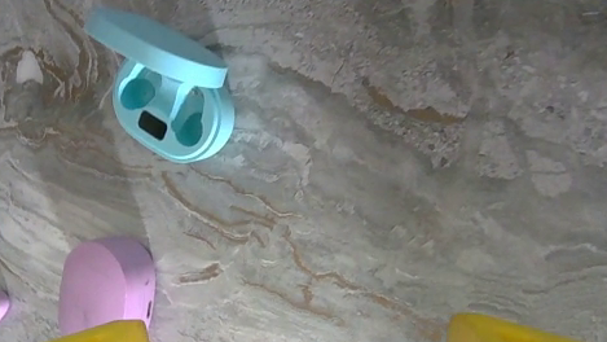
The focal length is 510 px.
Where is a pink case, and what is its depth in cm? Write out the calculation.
Location: (108, 277)
Edges: (61, 289), (154, 278)
Apparent size = √((154 - 61)² + (289 - 278)²) = 94 px
Real size ≈ 4.3 cm
Distance from the camera = focal length · real size / apparent size = 510 · 4.3 / 94 = 23.3 cm
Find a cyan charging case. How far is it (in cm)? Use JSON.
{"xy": [171, 96], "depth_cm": 21.0}
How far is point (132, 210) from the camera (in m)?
0.245
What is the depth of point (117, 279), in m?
0.218
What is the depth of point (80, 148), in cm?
25.8
